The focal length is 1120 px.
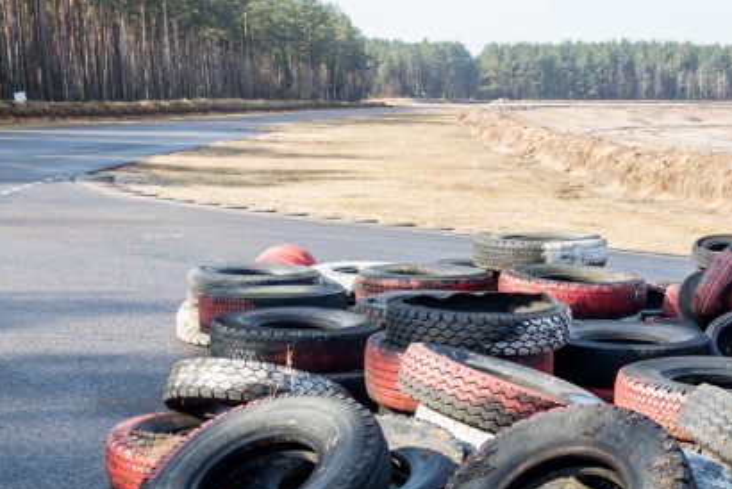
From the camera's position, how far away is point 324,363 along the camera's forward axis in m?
7.15

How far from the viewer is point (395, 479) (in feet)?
18.0

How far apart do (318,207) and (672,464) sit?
62.4 feet

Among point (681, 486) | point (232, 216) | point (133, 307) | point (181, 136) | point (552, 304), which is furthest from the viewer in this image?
point (181, 136)

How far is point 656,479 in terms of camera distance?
4.40 meters

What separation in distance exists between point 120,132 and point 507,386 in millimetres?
52962

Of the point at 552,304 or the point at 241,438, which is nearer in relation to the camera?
the point at 241,438

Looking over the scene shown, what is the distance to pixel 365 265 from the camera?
11011 mm

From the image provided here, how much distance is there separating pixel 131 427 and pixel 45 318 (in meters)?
4.68

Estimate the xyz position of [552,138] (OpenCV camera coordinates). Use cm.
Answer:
(739, -418, 4391)

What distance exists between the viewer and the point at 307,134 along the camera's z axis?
6356cm

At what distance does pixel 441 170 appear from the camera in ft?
122

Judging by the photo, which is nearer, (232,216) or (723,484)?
(723,484)

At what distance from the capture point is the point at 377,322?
774cm

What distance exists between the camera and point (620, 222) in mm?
21987

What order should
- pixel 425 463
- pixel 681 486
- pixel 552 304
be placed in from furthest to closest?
pixel 552 304 → pixel 425 463 → pixel 681 486

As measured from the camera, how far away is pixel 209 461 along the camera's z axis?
211 inches

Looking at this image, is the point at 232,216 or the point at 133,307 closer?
the point at 133,307

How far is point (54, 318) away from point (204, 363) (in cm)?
488

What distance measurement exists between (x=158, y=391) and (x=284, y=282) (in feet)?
5.71

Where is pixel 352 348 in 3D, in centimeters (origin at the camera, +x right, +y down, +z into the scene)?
(-8, 67, 723)

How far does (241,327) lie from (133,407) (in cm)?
107

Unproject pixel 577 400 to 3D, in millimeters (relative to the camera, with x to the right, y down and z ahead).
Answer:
(1107, 818, 5757)
